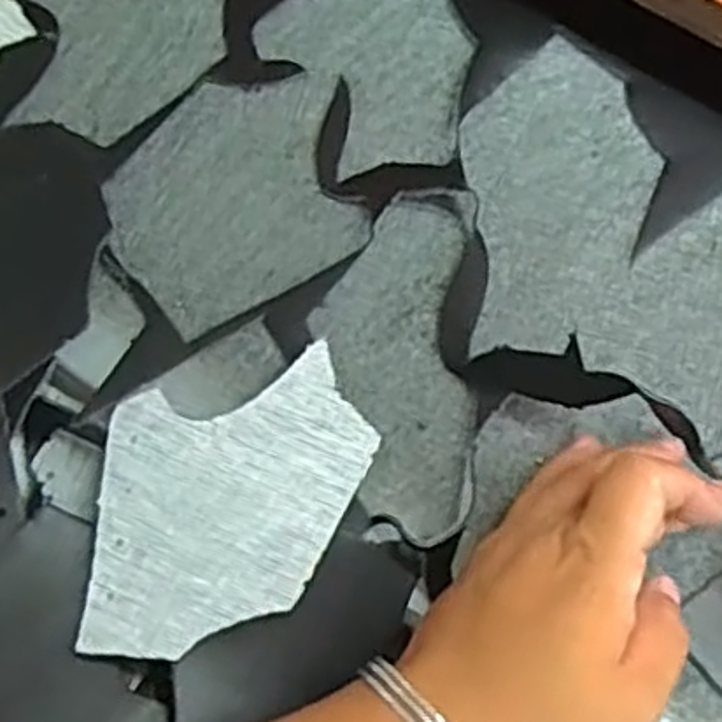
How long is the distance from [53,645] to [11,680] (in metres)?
0.019

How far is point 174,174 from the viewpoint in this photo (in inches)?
17.77

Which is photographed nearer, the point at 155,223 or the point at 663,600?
the point at 663,600

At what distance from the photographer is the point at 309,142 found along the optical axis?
0.461m

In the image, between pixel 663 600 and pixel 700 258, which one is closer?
pixel 663 600

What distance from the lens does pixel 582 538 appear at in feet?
1.112

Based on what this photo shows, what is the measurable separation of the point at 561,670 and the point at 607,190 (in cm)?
22.9

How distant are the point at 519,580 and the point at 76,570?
0.178 metres

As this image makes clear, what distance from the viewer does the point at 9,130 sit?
0.450 m

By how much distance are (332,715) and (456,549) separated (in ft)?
0.288

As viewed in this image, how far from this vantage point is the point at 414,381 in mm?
422

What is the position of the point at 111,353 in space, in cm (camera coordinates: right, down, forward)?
(-10.5, -0.4, 42.0)

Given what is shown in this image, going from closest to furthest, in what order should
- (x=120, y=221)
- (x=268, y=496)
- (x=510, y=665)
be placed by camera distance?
1. (x=510, y=665)
2. (x=268, y=496)
3. (x=120, y=221)

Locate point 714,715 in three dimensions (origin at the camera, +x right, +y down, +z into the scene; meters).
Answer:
(0.131, 0.132, 0.383)

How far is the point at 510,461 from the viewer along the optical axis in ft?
1.357

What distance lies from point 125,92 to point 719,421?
306 mm

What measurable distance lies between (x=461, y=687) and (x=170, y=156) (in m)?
0.262

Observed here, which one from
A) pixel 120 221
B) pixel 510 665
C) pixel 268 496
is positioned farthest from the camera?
pixel 120 221

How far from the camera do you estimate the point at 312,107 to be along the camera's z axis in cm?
46.7

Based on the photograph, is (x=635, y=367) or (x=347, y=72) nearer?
(x=635, y=367)

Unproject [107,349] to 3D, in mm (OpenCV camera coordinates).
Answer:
(-107, -5, 420)

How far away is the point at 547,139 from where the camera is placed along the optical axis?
46.9 cm

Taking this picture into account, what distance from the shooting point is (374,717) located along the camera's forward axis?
1.076ft
